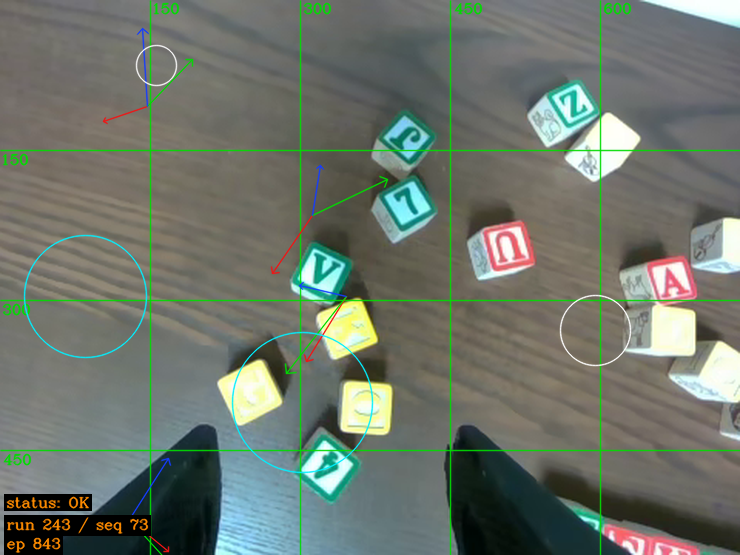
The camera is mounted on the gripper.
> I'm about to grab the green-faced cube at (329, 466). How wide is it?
roughly 3.4 centimetres
